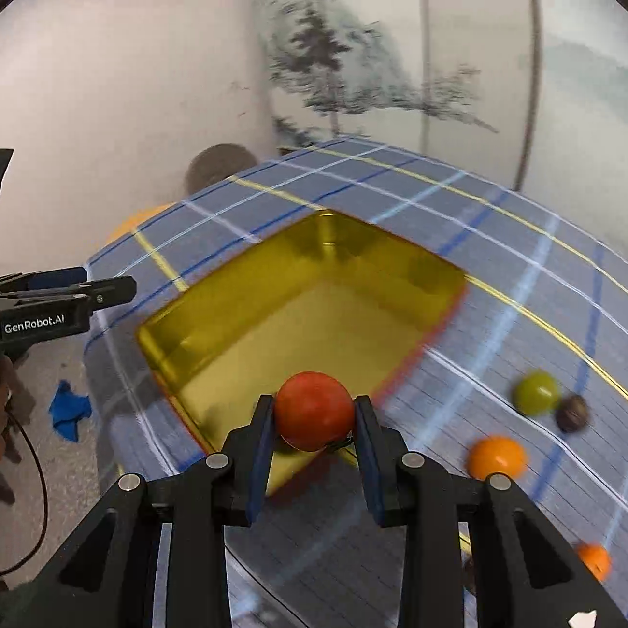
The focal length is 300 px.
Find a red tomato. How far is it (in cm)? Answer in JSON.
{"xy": [314, 411], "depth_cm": 10.2}
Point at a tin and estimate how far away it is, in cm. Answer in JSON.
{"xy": [199, 314], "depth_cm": 26.2}
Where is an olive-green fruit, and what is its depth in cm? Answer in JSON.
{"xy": [536, 392], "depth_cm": 16.8}
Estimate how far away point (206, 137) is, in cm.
134.9
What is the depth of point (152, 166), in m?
1.26
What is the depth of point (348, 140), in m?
0.64
